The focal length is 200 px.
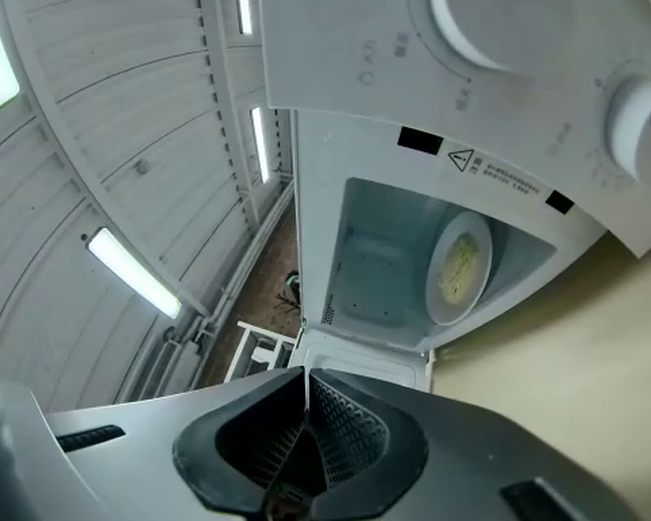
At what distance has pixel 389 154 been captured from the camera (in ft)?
0.327

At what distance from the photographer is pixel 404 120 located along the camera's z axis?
0.064m

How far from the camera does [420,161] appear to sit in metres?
0.099

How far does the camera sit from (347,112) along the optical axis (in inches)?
2.53

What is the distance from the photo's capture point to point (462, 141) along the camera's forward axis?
63 millimetres

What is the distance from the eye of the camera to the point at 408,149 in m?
0.095

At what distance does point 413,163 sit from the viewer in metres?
0.101

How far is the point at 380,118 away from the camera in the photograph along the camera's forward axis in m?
0.064
